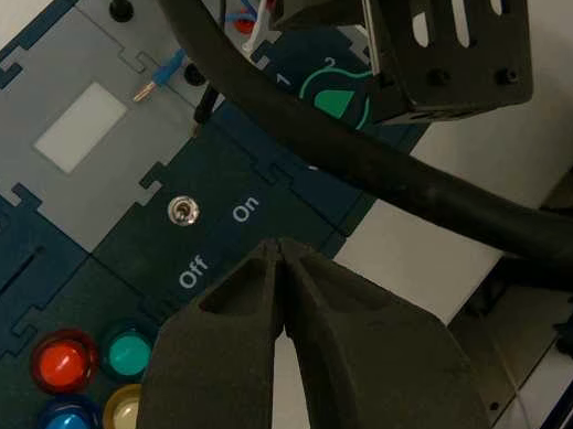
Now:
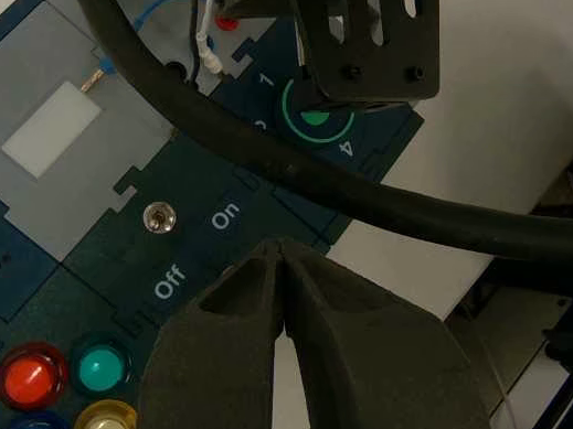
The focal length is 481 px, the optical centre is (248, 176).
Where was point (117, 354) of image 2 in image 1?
[145, 340]
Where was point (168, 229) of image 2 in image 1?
[191, 222]
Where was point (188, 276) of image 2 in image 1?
[210, 266]
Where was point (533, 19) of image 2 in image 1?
[538, 21]
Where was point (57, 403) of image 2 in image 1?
[89, 386]
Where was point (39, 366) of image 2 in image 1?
[71, 352]
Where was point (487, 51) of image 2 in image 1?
hidden
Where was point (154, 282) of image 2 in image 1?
[178, 272]
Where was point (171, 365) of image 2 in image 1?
on the gripper
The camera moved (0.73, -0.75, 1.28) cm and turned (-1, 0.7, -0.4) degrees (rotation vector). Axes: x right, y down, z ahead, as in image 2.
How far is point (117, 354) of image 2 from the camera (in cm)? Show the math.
Match in image 1: (145, 340)
Lens distortion: small
Without the rotation = (145, 340) rotated by (1, -0.7, 0.4) degrees = (138, 330)
Shift in y = 330 - 354 = -24 px
Pixels from centre = 330 - 176 = 154 px
Depth = (focal length × move down - pixels from centre × move ahead) / shift = (481 × (-0.75) - 154 × 1.28) / (-24) = (-360.75 - 197.12) / (-24) = -557.87 / (-24) = 23.2 cm
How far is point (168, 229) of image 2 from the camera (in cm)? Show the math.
Match in image 1: (191, 222)
Lens distortion: small
Without the rotation = (191, 222) rotated by (1, -0.7, 0.4) degrees = (185, 213)
Shift in x = 185 - 168 = 17 px
Pixels from centre = 185 - 248 = -63 px
Depth = (focal length × move right - pixels from centre × move ahead) / shift = (481 × 0.73 - (-63) × 1.28) / 17 = (351.13 - (-80.64)) / 17 = 431.77 / 17 = 25.4 cm
